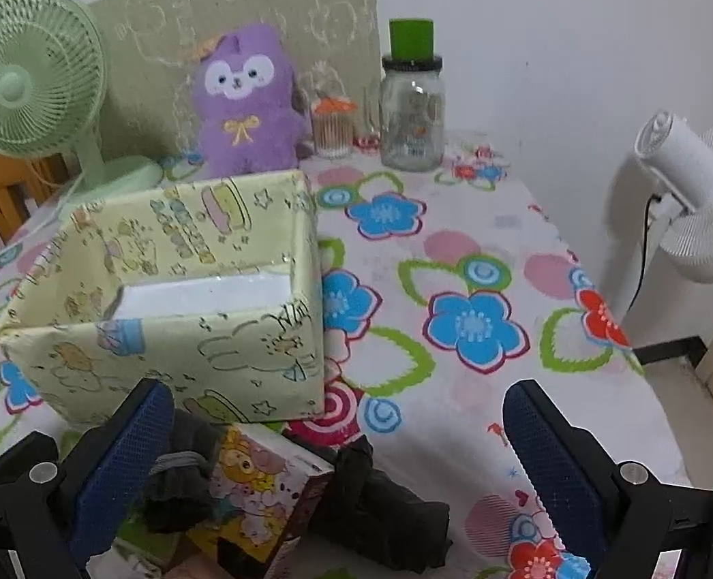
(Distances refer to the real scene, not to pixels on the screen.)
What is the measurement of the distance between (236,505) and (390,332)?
171 millimetres

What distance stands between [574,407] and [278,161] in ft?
1.357

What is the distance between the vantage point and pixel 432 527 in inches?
6.88

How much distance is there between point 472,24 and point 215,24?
0.368 metres

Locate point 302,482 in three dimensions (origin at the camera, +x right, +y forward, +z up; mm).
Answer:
(-22, 166, -83)

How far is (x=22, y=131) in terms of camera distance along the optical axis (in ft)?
1.116

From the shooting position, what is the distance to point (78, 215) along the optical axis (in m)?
0.282

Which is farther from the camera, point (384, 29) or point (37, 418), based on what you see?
point (384, 29)

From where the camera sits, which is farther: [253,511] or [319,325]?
[319,325]

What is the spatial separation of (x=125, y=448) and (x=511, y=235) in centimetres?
38.4

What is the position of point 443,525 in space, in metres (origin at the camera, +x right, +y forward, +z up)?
(0.043, 0.177, -0.114)

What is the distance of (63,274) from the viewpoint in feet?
0.836

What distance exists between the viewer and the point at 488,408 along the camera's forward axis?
0.828 feet

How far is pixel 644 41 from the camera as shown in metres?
0.488

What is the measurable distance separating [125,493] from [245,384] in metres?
0.140

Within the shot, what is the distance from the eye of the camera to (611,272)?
80.7 cm

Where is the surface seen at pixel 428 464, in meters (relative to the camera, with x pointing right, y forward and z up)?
(0.042, 0.226, -0.102)

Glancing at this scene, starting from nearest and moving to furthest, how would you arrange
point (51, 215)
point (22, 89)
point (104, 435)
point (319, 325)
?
1. point (104, 435)
2. point (319, 325)
3. point (22, 89)
4. point (51, 215)

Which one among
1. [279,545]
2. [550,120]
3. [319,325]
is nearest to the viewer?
[279,545]

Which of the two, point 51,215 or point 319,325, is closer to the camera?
point 319,325

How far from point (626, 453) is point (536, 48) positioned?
565 millimetres

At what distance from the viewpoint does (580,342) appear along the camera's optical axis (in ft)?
0.935

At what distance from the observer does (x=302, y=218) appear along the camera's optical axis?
9.80 inches
